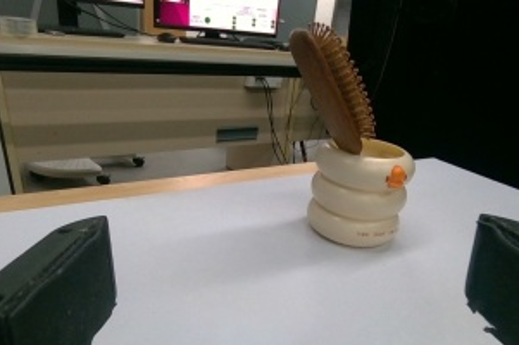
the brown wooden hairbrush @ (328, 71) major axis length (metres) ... 0.112
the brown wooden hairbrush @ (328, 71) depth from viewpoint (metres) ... 0.323
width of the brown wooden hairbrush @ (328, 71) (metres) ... 0.044
